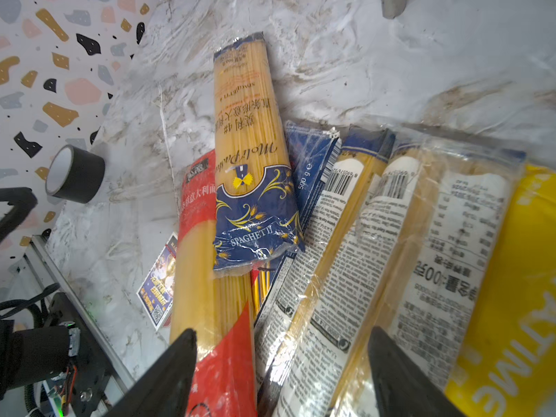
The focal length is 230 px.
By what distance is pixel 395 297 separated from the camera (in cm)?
13.7

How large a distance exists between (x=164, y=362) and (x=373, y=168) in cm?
17.1

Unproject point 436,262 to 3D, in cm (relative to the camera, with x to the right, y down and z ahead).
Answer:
(9.2, 2.9, 13.4)

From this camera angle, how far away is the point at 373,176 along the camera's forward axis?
18.1 centimetres

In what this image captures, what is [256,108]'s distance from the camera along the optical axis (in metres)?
0.239

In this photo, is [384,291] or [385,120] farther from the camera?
[385,120]

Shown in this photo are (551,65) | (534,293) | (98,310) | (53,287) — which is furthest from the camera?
(53,287)

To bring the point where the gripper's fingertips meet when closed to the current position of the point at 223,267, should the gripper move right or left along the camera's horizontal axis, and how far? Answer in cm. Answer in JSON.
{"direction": "left", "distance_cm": 4.6}

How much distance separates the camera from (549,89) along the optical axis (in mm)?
168

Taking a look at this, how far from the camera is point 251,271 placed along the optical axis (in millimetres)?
209

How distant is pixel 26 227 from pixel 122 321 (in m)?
0.396

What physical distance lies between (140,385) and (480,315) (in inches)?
6.55

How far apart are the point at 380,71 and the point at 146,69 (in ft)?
1.482

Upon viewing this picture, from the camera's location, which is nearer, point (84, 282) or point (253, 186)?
point (253, 186)

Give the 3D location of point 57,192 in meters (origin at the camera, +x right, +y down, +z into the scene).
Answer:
(-0.377, -0.026, 0.407)

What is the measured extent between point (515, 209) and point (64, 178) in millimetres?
570

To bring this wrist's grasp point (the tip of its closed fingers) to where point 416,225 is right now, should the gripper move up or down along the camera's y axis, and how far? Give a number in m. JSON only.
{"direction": "up", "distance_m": 0.040}

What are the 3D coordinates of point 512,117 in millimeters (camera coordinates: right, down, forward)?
(178, -65, 175)

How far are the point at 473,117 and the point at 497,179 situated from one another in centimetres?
7.9

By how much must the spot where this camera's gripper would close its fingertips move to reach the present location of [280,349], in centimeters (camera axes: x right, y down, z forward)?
(0.2, 5.0, 8.3)

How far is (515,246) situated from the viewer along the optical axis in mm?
132

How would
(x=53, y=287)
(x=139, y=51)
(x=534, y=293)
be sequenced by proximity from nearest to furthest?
(x=534, y=293) < (x=53, y=287) < (x=139, y=51)

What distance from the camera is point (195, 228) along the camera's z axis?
23.4 centimetres

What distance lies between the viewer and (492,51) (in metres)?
0.192

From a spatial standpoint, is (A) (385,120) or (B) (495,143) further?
(A) (385,120)

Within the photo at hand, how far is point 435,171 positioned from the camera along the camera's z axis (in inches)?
5.83

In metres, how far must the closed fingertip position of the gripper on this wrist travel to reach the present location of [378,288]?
0.076
